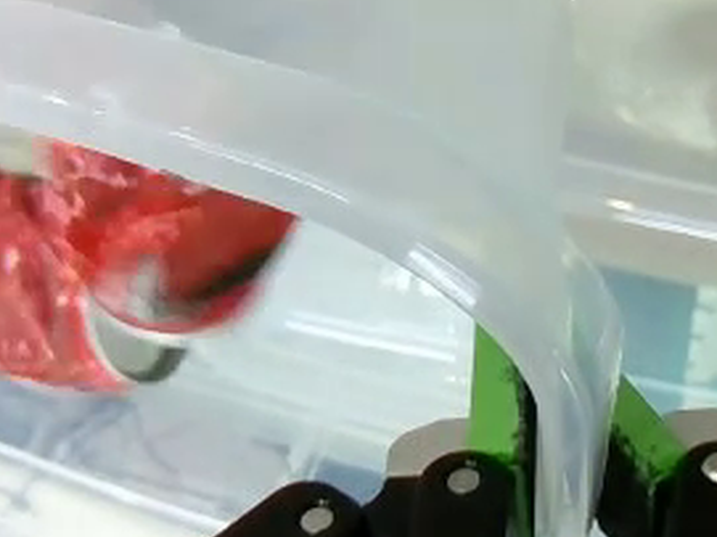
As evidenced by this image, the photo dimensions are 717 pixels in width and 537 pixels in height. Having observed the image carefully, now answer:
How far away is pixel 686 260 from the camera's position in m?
0.36

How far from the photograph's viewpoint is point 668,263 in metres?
0.36

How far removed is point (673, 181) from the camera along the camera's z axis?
1.090 feet

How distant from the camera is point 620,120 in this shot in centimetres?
32.0
